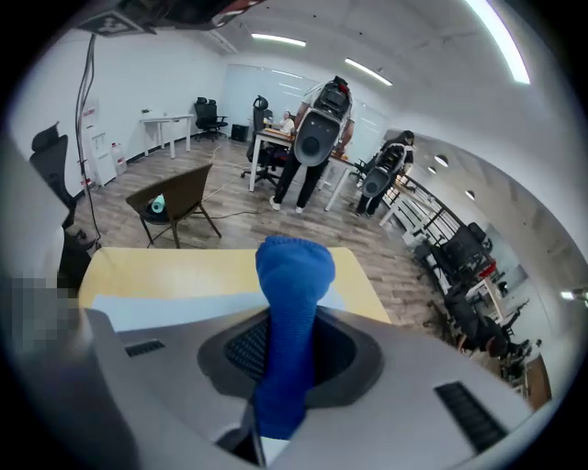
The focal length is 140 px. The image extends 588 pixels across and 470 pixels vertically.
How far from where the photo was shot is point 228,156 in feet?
8.20

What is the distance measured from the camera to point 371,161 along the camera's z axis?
13.290 feet

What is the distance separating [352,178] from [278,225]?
3895mm

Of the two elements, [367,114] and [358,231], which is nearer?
[358,231]

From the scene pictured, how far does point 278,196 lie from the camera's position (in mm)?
1631

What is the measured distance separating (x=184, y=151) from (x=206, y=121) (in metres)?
1.54

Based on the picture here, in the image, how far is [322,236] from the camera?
5.276 feet

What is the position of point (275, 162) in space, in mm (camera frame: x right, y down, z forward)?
(-275, -976, 1725)

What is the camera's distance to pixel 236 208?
4.785 feet

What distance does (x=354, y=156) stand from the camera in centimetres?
435.9

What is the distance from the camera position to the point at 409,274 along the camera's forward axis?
1.62 m

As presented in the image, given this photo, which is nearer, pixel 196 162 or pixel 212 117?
pixel 196 162

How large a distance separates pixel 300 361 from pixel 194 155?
11.028ft

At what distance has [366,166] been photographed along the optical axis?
4052mm

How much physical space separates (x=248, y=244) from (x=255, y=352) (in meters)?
1.18

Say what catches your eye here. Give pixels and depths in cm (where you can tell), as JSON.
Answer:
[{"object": "table", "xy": [185, 265], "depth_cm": 20.1}, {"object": "cloth", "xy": [292, 276]}, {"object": "sheet", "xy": [161, 307]}]

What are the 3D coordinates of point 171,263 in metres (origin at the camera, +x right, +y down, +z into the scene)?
(-0.217, 0.050, 0.192)

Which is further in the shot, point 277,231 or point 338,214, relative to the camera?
point 338,214
